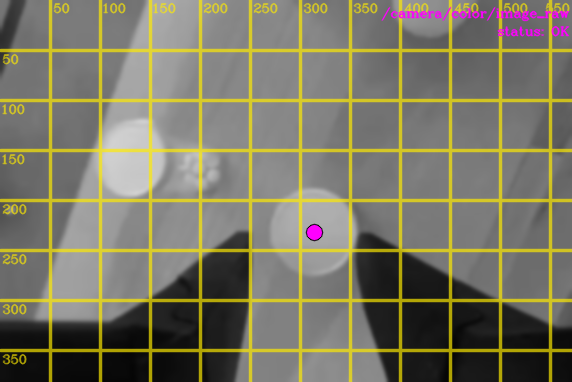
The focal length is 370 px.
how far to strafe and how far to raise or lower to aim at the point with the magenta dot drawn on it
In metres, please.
right 0.001 m; up 0.004 m
